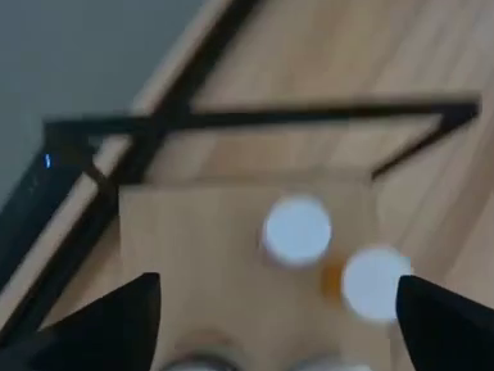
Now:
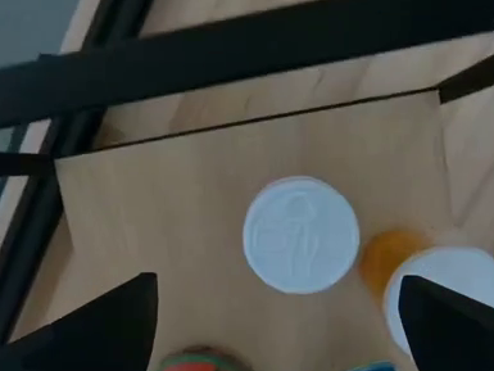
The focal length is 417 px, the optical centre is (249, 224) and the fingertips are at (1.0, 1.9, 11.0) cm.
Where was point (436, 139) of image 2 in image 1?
[370, 203]
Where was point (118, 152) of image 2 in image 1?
[165, 191]
